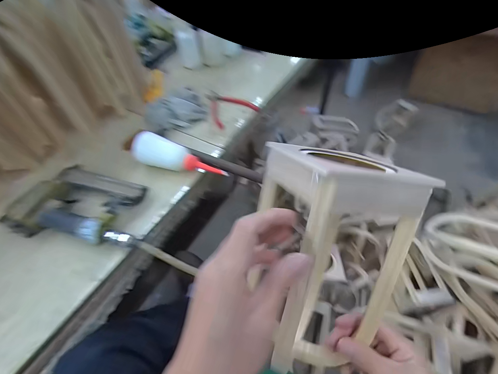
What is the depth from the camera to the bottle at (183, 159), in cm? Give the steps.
Opposite edges: (134, 135), (227, 175)
Real size parallel to the image plane ~ 20.0 cm
Size in pixels = sqrt((227 - 134)**2 + (175 - 135)**2) = 101 px
Focal length ~ 260 px
Depth = focal length * real size / size in pixels = 260 * 20.0 / 101 = 51.5 cm
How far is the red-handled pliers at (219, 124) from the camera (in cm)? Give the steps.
Opposite edges: (210, 109), (260, 109)
Real size parallel to the image plane ~ 12.8 cm
Size in pixels = 260 - 210 = 50 px
Depth = focal length * real size / size in pixels = 260 * 12.8 / 50 = 66.6 cm
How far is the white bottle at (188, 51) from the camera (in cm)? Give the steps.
Opposite edges: (184, 29), (192, 69)
Real size parallel to the image plane ~ 11.7 cm
Size in pixels = sqrt((192 - 184)**2 + (69 - 29)**2) = 41 px
Depth = focal length * real size / size in pixels = 260 * 11.7 / 41 = 74.2 cm
